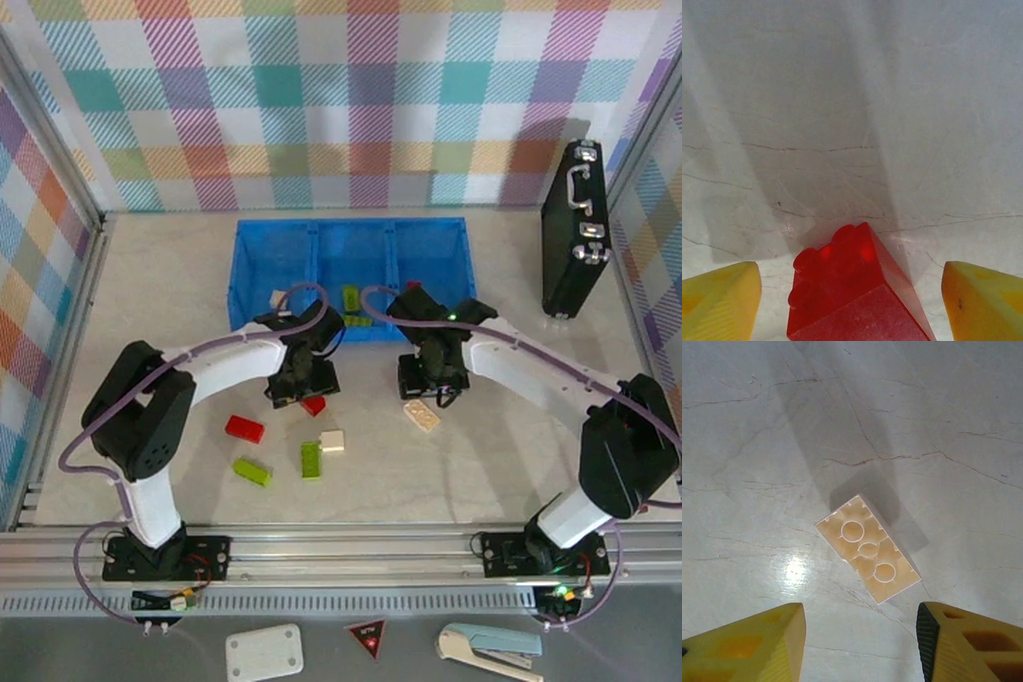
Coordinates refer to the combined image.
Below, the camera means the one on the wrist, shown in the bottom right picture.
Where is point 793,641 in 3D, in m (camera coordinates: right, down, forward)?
(-0.016, 0.036, 0.078)

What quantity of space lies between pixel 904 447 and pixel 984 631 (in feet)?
0.39

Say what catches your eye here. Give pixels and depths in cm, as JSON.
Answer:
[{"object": "cream rectangular plastic brick", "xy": [868, 549], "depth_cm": 16.3}]

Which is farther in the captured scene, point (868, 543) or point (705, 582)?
point (705, 582)

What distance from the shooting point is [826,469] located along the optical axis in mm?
172

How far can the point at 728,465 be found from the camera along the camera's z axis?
176 millimetres

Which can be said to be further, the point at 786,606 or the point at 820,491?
the point at 820,491

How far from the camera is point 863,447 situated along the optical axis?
6.58 inches

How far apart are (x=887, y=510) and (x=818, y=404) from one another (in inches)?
2.99

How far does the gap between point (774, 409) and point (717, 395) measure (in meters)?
0.04

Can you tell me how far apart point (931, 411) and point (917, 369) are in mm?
24

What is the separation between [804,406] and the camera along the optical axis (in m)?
0.16

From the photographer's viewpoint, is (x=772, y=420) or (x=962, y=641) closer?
(x=962, y=641)

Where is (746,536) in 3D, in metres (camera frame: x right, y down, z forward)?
(-0.072, 0.017, 0.189)

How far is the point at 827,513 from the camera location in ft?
0.59

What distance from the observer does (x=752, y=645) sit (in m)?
0.07

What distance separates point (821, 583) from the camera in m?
0.20

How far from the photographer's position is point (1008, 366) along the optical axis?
0.491 feet
